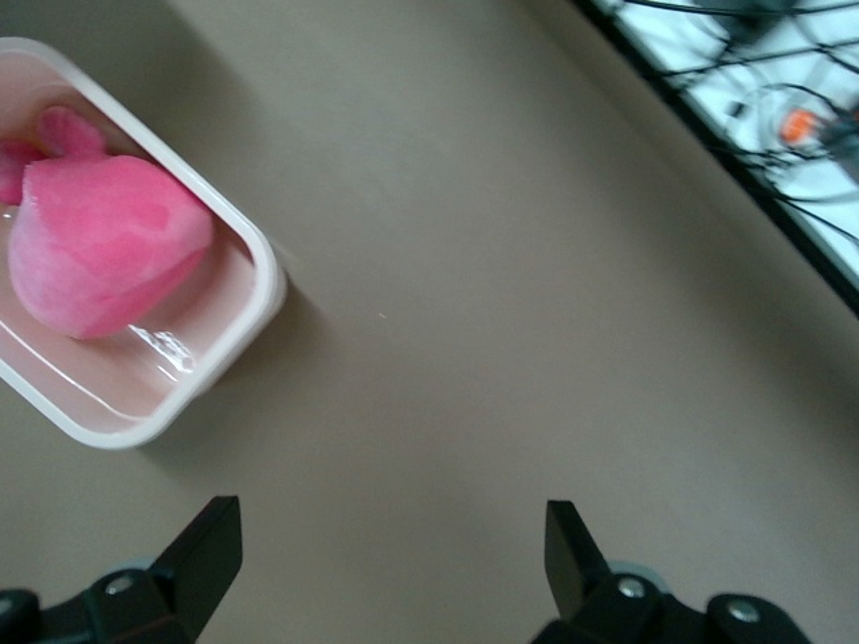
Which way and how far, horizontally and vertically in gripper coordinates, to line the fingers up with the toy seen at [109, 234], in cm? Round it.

Left: 25 centimetres, up: 10 centimetres.

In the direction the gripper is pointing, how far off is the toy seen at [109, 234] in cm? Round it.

28 centimetres.

